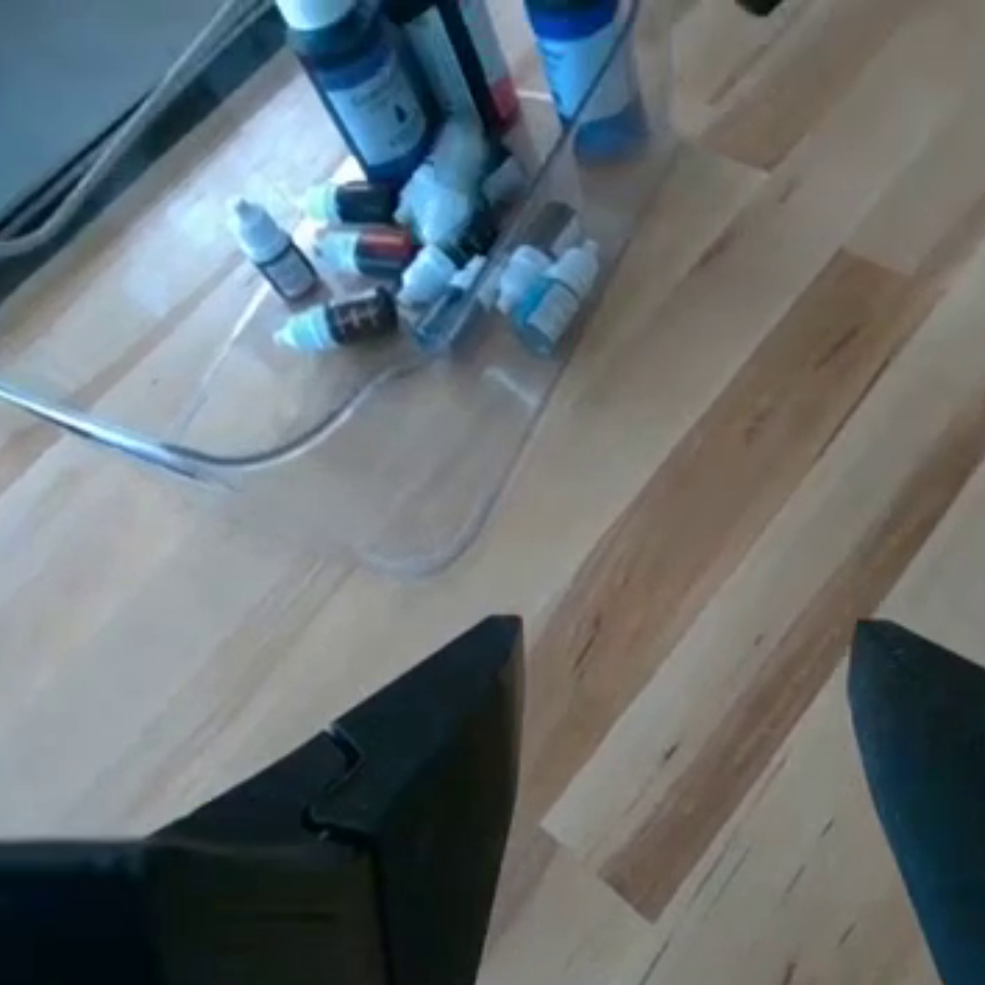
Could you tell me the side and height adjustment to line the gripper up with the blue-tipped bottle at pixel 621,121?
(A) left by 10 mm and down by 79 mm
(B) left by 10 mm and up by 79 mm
B
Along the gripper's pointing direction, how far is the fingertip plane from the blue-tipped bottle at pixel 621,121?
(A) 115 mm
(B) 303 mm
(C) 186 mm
B
